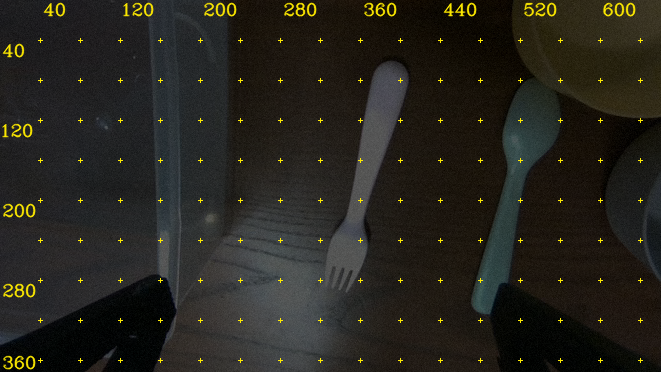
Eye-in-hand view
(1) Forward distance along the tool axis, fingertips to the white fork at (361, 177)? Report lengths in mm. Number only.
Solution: 129
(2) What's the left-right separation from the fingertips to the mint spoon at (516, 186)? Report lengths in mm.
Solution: right: 120
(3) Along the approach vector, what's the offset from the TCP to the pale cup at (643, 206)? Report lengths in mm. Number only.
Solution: 80
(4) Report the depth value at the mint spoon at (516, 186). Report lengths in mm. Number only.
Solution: 213
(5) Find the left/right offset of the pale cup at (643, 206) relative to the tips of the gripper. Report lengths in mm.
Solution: right: 163
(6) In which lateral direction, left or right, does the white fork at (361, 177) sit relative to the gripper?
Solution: right
